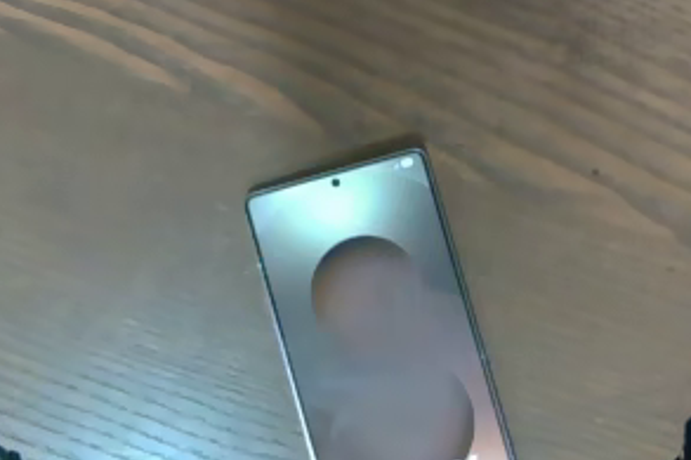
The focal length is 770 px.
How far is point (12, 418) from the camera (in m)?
0.302
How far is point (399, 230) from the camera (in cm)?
31.5
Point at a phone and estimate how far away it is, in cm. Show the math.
Position in the image: (387, 366)
Edge pixels: (293, 393), (479, 341)
Size in the image = √((479 - 293)² + (393 - 341)²) = 193 px
Real size ≈ 7.8 cm
Depth = focal length × real size / size in the image = 770 × 7.8 / 193 = 31.1 cm
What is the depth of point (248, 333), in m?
0.314
